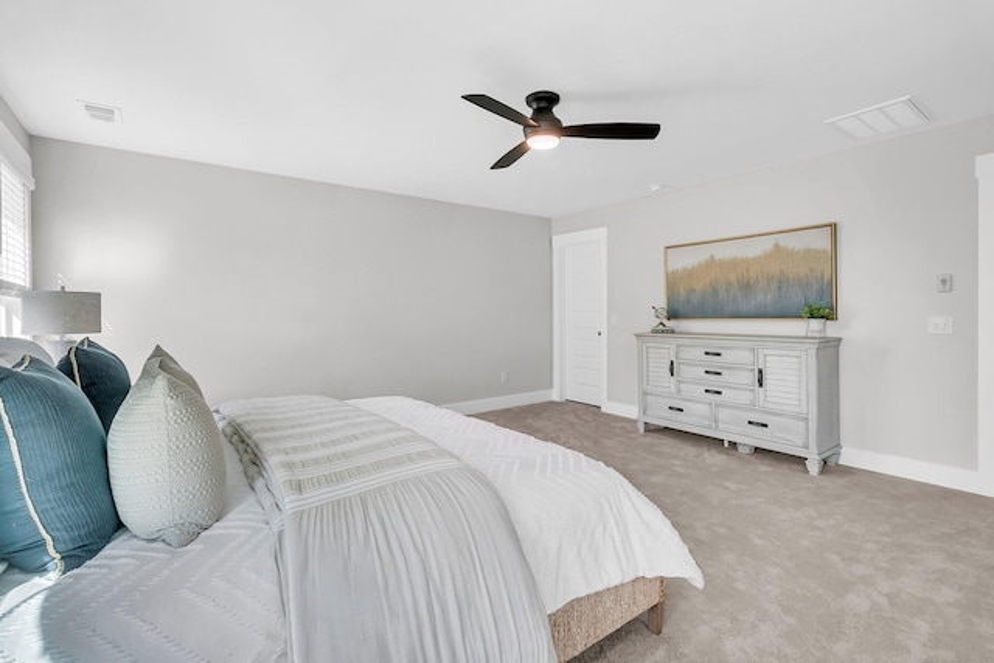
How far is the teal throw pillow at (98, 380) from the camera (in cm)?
149.9
